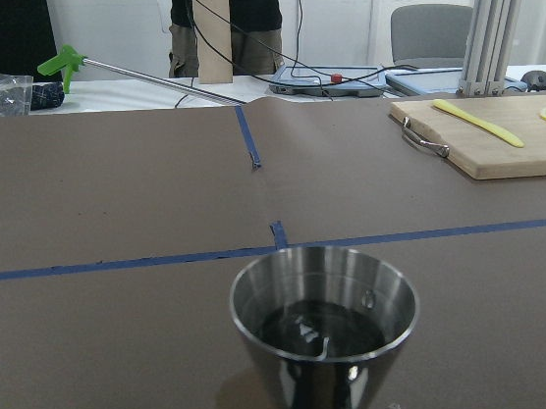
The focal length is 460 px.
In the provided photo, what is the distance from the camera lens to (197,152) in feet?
1.742

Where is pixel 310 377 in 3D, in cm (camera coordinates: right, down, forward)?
(1.4, 6.3, 16.8)

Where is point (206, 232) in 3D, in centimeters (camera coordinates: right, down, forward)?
(-5.4, 2.3, 37.3)

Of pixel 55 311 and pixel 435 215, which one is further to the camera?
pixel 435 215

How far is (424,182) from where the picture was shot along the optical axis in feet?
1.491

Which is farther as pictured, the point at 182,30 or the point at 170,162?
the point at 182,30

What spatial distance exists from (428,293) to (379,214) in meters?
0.109

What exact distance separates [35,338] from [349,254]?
7.50 inches

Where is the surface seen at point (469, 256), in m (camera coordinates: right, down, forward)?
(0.148, 0.039, 0.340)

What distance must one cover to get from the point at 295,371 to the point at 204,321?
0.408 feet

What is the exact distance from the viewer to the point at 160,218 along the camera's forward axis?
395 millimetres

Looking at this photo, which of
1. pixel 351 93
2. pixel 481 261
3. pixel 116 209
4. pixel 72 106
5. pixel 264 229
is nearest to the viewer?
pixel 481 261

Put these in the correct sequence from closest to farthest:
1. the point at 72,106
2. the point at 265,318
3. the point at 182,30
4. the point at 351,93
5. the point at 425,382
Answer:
the point at 265,318, the point at 425,382, the point at 72,106, the point at 351,93, the point at 182,30

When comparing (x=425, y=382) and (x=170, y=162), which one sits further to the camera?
(x=170, y=162)

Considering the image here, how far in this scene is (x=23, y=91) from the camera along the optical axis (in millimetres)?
952

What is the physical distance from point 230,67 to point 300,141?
777 millimetres

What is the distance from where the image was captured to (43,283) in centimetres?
31.7

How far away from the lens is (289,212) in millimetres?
404

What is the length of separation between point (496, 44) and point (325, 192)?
17.91 inches

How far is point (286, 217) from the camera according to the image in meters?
0.395

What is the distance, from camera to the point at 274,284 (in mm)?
220

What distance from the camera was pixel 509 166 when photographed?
1.481 ft

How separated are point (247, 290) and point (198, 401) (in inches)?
2.71
